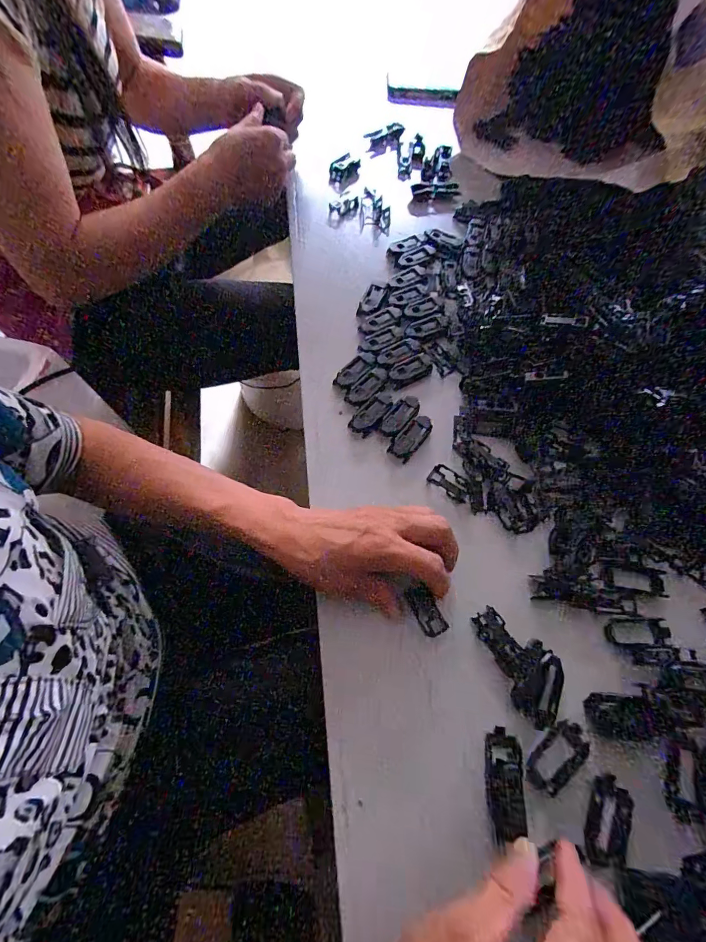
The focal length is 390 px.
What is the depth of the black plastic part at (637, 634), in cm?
31.3
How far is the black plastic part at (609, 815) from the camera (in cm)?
26.2
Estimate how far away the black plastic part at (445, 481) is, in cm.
36.3
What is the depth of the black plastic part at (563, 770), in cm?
27.7
